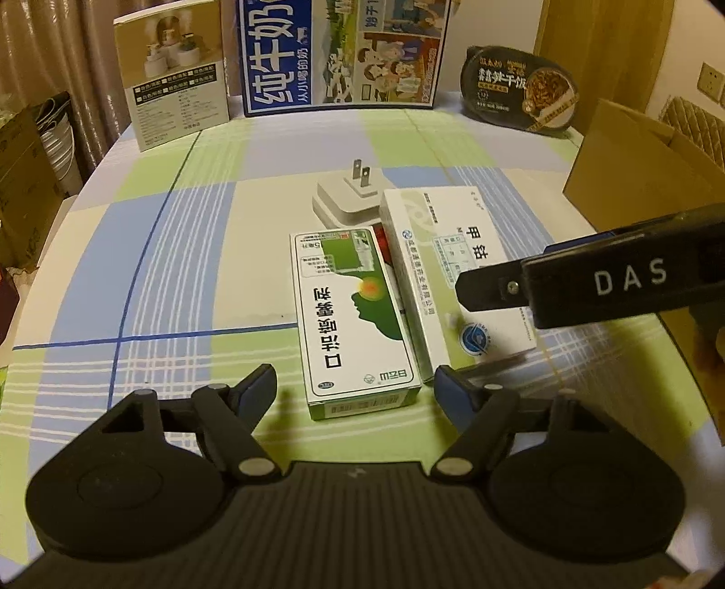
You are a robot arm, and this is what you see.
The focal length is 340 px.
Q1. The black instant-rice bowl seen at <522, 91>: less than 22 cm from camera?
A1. No.

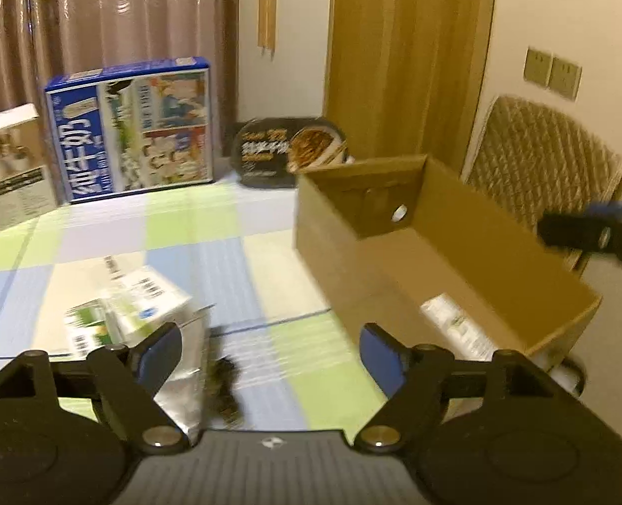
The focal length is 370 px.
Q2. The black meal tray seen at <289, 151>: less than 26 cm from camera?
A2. No.

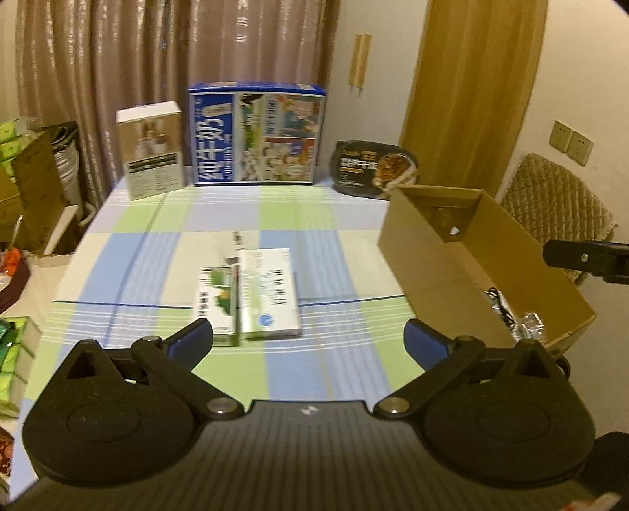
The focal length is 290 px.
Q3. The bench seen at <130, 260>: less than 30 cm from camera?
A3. No.

